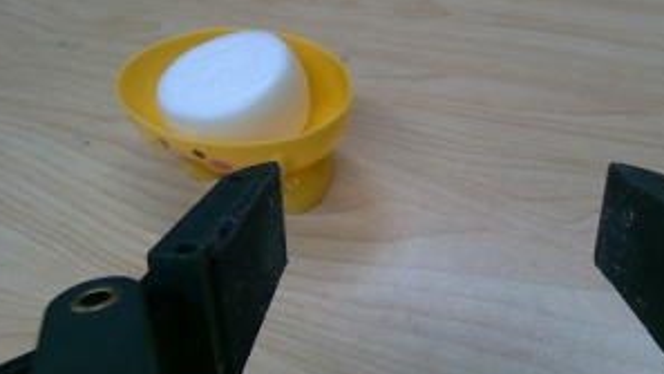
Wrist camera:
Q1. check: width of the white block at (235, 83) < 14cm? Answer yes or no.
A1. Yes

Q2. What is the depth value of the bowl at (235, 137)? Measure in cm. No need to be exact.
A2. About 20cm

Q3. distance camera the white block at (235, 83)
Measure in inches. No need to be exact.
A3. About 8in

